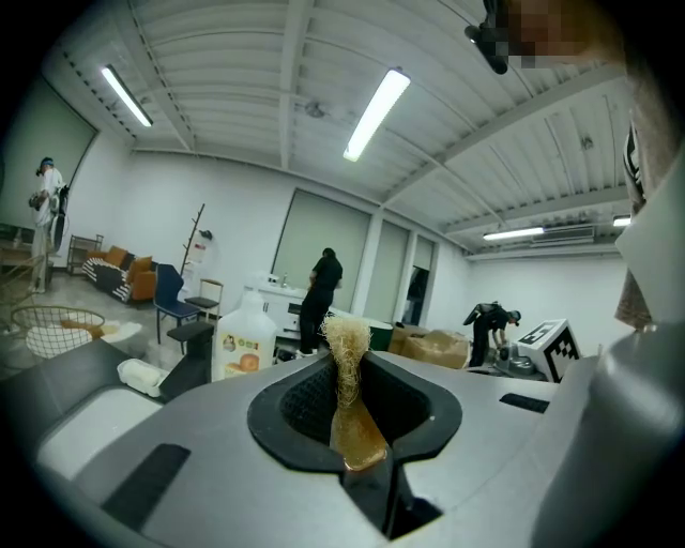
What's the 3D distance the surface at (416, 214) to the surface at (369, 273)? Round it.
That's roughly 1.6 meters.
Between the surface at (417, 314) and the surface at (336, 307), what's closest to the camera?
The surface at (336, 307), it seems.
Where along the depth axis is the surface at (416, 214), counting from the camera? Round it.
I'd estimate 3.2 meters.
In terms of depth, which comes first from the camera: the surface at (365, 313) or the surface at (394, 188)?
Pretty sure it's the surface at (394, 188).
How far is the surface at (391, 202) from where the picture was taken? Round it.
That's 2.8 meters.
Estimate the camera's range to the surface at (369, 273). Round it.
About 3.1 meters.
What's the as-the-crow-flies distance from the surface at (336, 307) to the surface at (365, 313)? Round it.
Looks like 0.6 meters.
